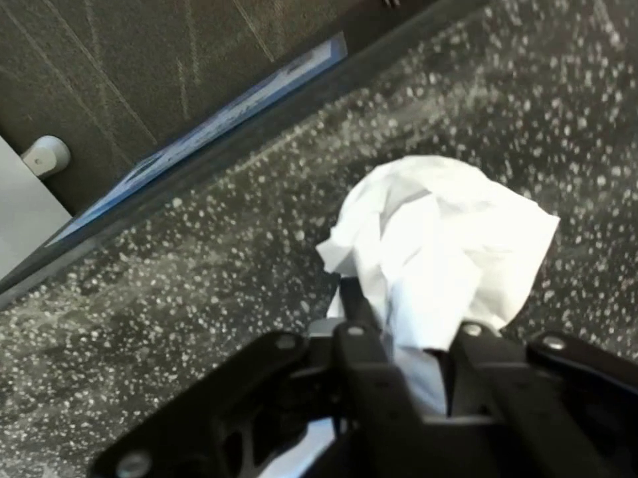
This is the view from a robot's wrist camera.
Please tell me the depth of the crumpled white paper wad seen at <455, 226> as seen from the camera. Roughly is fine.
=> 14 cm
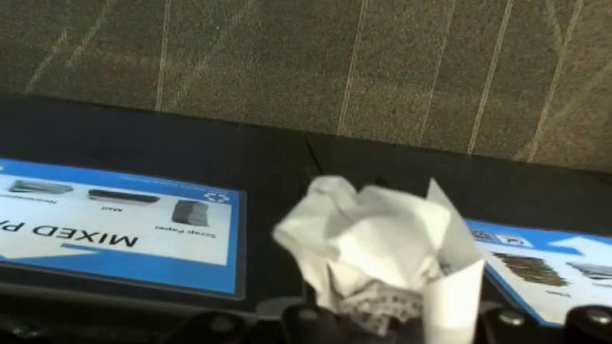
Please tell me the depth of pixel <372, 279> as seen from the camera. Roughly is fine.
=> 13 cm
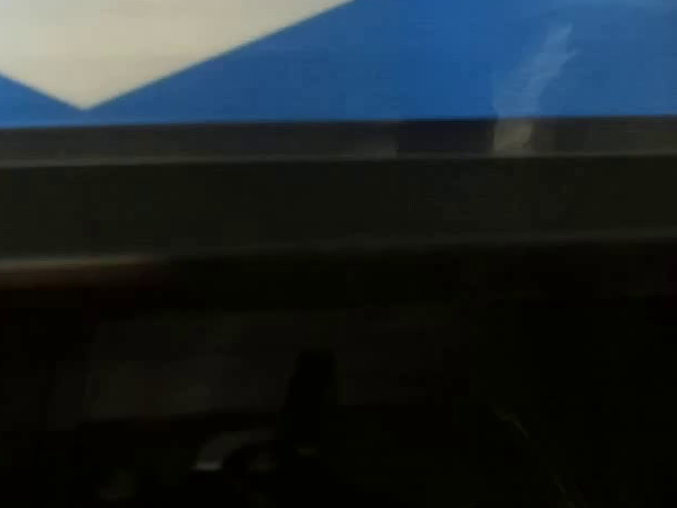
Please tell me the depth of the label seen at <455, 32> as seen from the camera. Roughly is fine.
=> 15 cm
